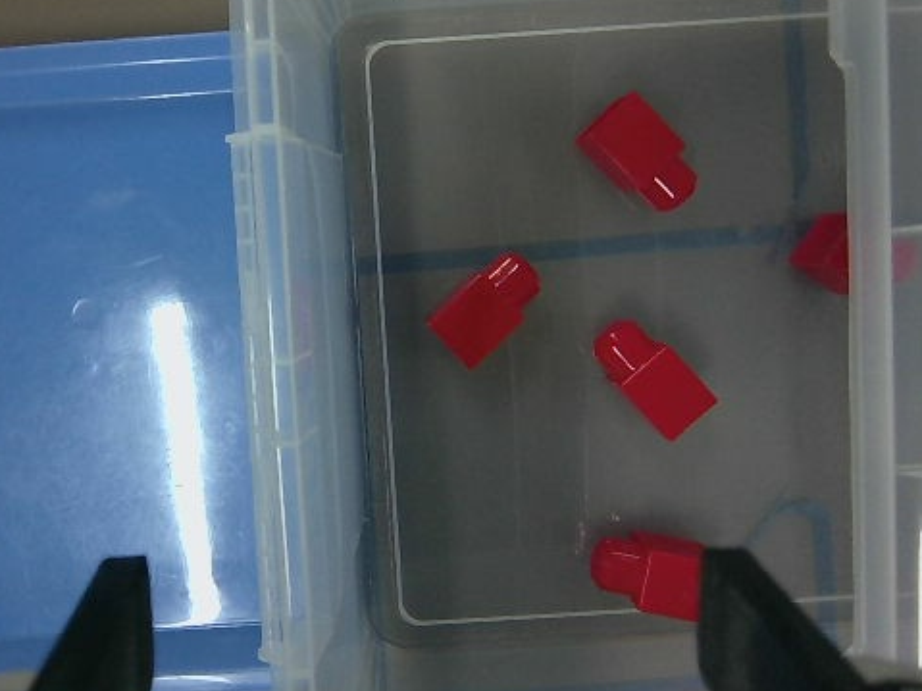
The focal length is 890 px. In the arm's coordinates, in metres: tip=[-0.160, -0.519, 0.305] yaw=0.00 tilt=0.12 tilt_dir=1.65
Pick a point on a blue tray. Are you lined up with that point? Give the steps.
Blue tray: pixel (18, 210)
Spot straight below the gripper: (385, 365)
Error right in the image ≈ -0.193 m
Error up in the image ≈ 0.086 m
Image right, in the arm's axes = (cos(yaw), sin(yaw)) = (cos(0.00), sin(0.00)) = (1.000, 0.000)
Image up, in the arm's axes = (-sin(yaw), cos(yaw)) = (0.000, 1.000)
Move = error right * image right + error up * image up = -0.193 * (1.000, 0.000) + 0.086 * (0.000, 1.000) = (-0.193, 0.086) m
Goal = tip + move = (-0.160, -0.519) + (-0.193, 0.086) = (-0.353, -0.433) m
Distance to move = sqrt((-0.193)^2 + 0.086^2) = 0.211 m
Lined up (within 0.02 m)? 0.211 >= 0.02, so no
